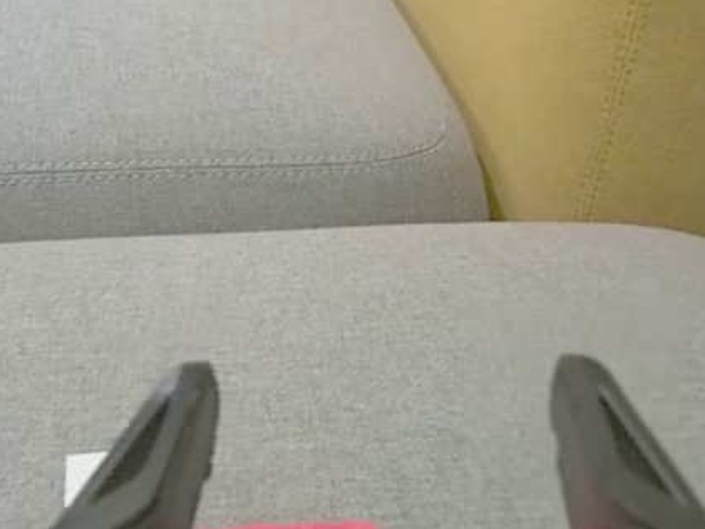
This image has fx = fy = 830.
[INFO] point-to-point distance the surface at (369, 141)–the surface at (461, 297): 8.2 in
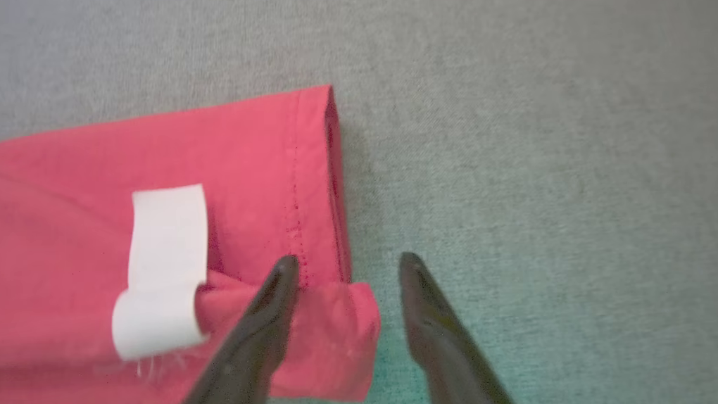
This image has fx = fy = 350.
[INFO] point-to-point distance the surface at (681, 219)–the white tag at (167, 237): 7.7 in
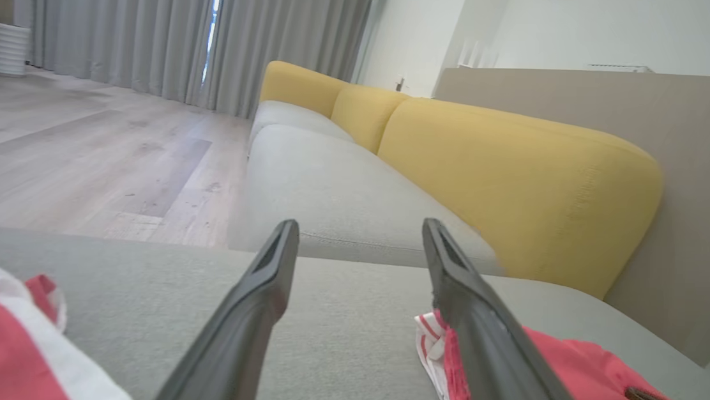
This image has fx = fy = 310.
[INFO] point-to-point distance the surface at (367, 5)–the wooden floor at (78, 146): 116.2 in
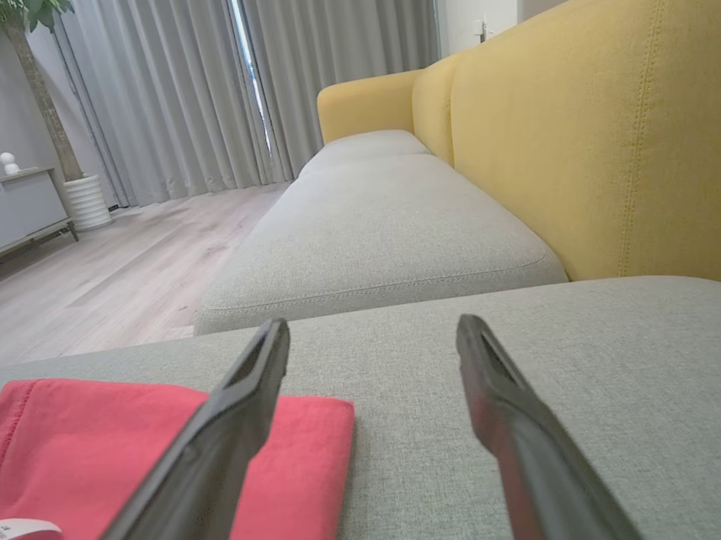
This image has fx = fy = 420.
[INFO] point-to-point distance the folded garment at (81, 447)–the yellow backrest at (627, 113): 23.2 in
